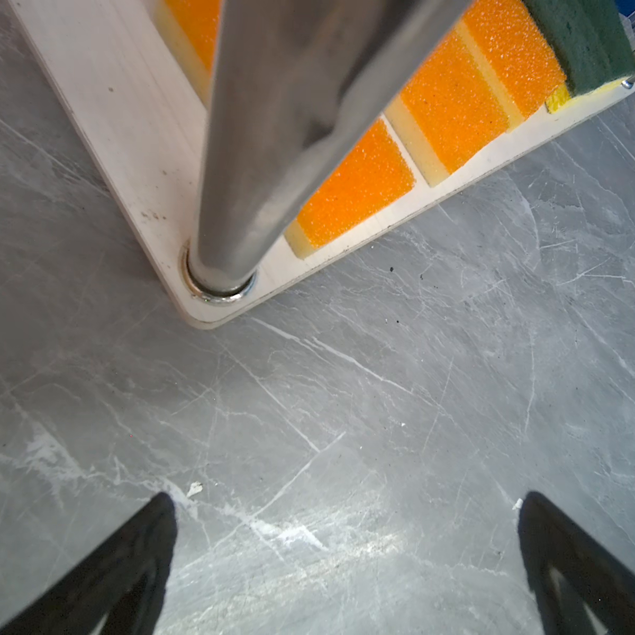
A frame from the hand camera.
> How does the arm need to move the fingertips, in the gripper frame, to reach the orange sponge @ (370, 179)?
right: 0.9 centimetres, up: 6.4 centimetres, forward: 11.8 centimetres
